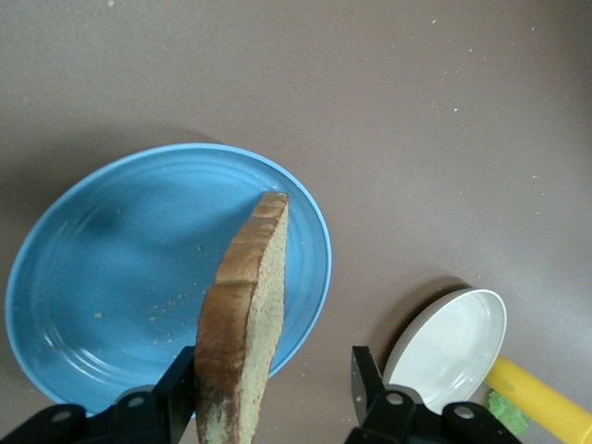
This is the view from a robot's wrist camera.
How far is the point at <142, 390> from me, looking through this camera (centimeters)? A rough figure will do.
12 centimeters
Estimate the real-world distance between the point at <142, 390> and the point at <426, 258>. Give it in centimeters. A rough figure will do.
32 centimeters
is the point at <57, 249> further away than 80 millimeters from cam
yes
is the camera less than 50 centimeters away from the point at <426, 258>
yes
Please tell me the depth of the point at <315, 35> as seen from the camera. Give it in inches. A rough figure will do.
9 inches
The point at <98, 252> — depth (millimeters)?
210 millimeters
